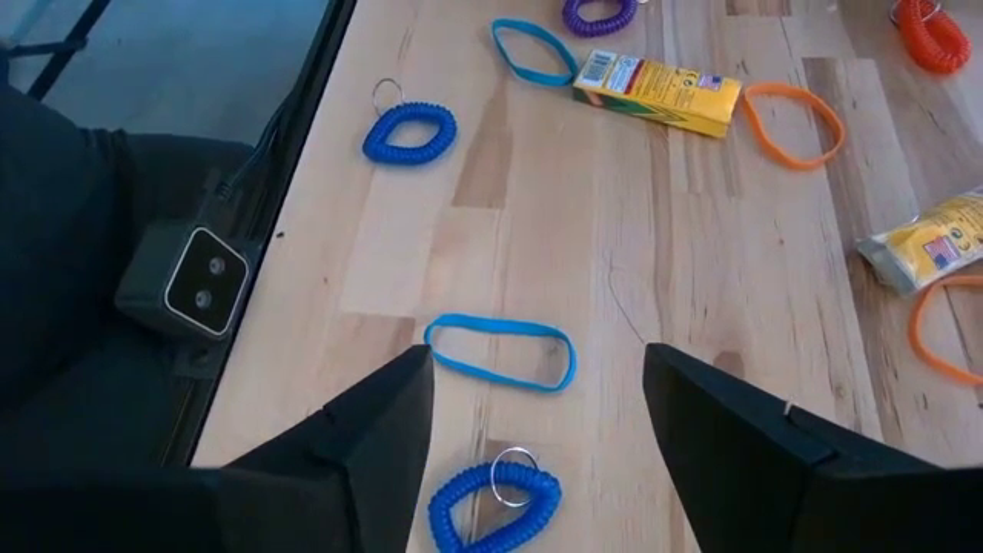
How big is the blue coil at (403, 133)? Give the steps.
Real span ≈ 5.3 cm
Endpoints: (369, 133), (455, 133)
Span in pixels = 455 − 369 = 86 px
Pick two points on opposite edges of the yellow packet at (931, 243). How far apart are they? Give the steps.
Real span ≈ 3.0 cm
Endpoints: (919, 217), (946, 274)
Span in pixels = √((946 − 919)² + (274 − 217)²) = 63 px
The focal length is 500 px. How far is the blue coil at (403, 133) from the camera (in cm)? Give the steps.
Depth = focal length × real span ÷ span in pixels = 500 × 5.3 ÷ 86 = 30.8 cm
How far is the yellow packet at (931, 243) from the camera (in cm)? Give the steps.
Depth = focal length × real span ÷ span in pixels = 500 × 3.0 ÷ 63 = 23.8 cm
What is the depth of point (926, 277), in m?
0.232
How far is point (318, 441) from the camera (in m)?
0.063
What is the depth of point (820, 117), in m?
0.301
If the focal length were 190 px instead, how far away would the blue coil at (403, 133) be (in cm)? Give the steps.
Depth = focal length × real span ÷ span in pixels = 190 × 5.3 ÷ 86 = 11.7 cm
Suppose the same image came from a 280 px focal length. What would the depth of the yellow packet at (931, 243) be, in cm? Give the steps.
Depth = focal length × real span ÷ span in pixels = 280 × 3.0 ÷ 63 = 13.3 cm
